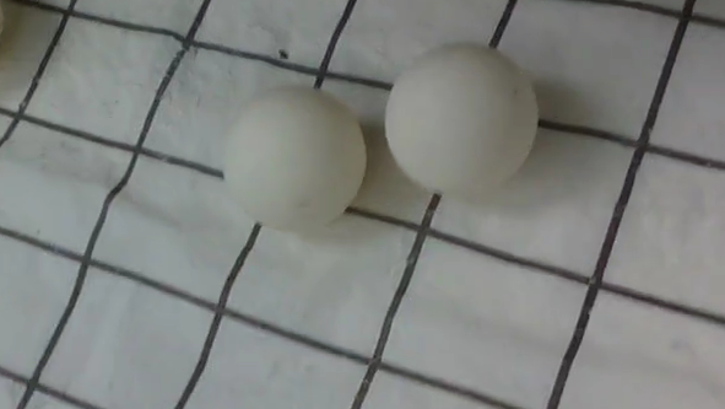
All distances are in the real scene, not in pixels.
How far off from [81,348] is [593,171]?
0.155m

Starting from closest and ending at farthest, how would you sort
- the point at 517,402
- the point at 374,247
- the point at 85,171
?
the point at 517,402
the point at 374,247
the point at 85,171

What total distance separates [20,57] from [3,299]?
8.8 centimetres

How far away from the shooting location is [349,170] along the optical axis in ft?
0.995

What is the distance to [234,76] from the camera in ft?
1.148

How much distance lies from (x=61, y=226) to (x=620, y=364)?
0.170 meters

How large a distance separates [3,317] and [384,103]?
133mm

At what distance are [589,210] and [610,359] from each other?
0.042 m

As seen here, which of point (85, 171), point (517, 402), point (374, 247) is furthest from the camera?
point (85, 171)

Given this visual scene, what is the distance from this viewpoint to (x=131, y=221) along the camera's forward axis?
33.5cm

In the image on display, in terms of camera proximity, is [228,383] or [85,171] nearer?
[228,383]

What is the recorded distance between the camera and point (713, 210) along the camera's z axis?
30.4cm

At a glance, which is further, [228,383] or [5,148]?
[5,148]

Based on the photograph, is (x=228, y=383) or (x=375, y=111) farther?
(x=375, y=111)

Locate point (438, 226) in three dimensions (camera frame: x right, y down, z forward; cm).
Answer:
(2.1, 0.6, 31.7)

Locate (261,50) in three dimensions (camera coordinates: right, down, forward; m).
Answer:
(-0.032, -0.049, 0.352)

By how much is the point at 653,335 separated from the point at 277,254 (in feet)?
0.341

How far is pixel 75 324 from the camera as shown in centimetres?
32.6

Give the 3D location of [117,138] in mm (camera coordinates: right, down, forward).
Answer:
(-78, -21, 350)

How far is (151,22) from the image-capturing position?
36.4cm

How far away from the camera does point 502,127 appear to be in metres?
0.292

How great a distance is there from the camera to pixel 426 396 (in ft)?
0.979

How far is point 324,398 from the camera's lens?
0.994 feet
